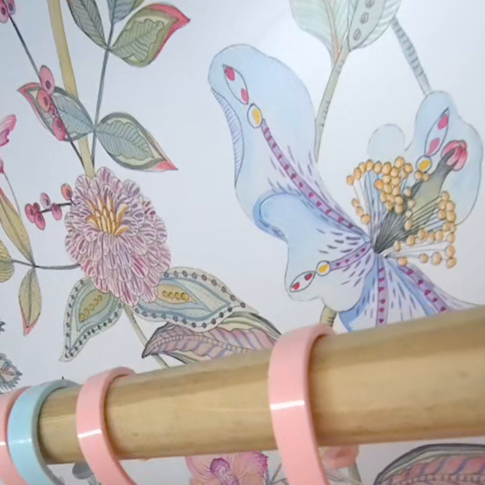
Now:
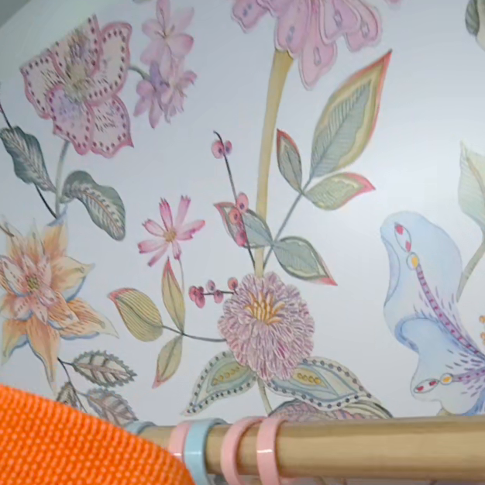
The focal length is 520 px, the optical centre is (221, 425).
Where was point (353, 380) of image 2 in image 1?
[222, 289]
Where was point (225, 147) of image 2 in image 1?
[8, 5]
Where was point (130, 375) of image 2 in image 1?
out of view
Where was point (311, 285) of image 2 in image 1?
[149, 175]
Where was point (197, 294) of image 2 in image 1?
[35, 212]
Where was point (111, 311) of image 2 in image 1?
out of view
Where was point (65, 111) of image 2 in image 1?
out of view
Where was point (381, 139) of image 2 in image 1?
out of view
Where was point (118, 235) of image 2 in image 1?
out of view
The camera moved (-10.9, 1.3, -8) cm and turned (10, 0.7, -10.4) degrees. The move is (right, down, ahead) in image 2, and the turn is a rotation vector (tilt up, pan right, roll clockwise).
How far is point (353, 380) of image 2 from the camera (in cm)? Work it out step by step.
Same point in image 1: (222, 289)
Lens distortion: small, but non-square pixels can throw off triangulation
Depth by eye ≈ 45.1 cm
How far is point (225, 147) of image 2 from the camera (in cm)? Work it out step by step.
Same point in image 1: (8, 5)
Lens distortion: small, but non-square pixels can throw off triangulation
Depth by eye ≈ 46.9 cm
